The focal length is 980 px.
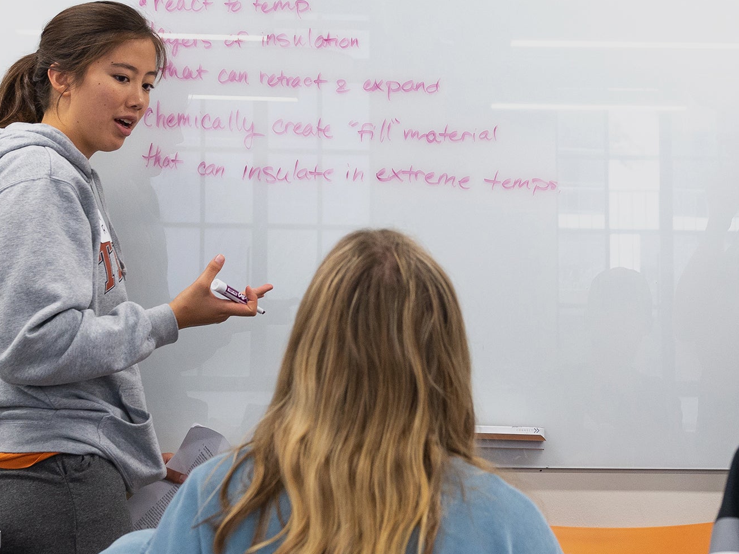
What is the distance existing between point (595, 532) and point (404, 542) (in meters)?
0.88

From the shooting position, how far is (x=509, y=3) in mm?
2267

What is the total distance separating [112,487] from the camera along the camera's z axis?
1853 mm

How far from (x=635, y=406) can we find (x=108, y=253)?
1.21 m

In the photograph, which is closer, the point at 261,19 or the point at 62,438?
the point at 62,438

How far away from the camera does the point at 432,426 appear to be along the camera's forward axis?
1.10 metres

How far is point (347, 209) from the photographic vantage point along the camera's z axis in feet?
7.42

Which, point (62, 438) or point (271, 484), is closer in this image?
point (271, 484)

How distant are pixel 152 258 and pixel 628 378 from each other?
1.13 meters

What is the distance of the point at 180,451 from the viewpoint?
2.14 metres

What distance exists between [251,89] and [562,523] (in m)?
1.22

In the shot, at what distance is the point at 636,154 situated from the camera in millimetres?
2254

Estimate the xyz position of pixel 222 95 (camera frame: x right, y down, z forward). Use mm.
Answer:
(-340, -419, 2285)

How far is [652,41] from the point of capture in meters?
2.26

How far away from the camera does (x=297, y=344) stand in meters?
1.13

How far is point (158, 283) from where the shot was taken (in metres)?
2.27

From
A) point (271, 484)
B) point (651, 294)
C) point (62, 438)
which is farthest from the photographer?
point (651, 294)

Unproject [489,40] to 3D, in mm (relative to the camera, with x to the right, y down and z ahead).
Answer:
(276, -542, 2263)

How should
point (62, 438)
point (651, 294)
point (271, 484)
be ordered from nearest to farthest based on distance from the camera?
1. point (271, 484)
2. point (62, 438)
3. point (651, 294)

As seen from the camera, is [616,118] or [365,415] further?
[616,118]

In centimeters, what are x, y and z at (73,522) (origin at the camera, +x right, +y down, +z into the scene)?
(-54, 45, 178)

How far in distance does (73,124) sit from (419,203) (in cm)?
77

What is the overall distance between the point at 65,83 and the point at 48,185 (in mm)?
343
